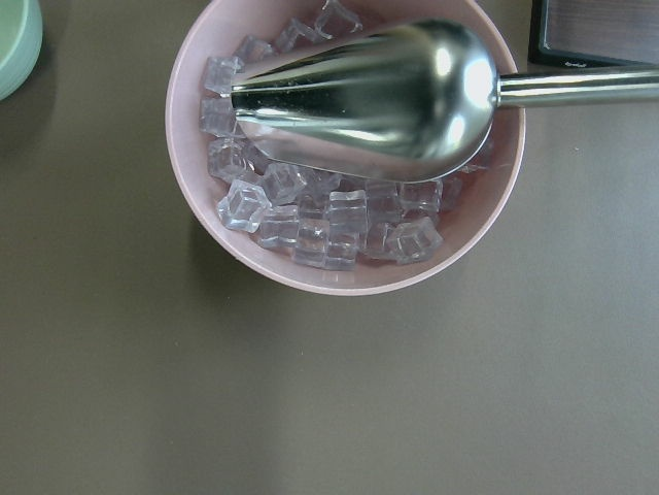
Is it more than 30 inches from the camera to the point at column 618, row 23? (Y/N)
N
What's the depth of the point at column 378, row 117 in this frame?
10.1 inches
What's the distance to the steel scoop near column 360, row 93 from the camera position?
10.1 inches
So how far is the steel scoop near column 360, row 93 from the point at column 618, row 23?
10.0 inches
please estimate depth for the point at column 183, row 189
10.1 inches
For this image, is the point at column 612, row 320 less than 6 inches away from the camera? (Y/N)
N
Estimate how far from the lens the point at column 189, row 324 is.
13.5 inches
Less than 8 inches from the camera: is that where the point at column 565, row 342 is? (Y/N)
N
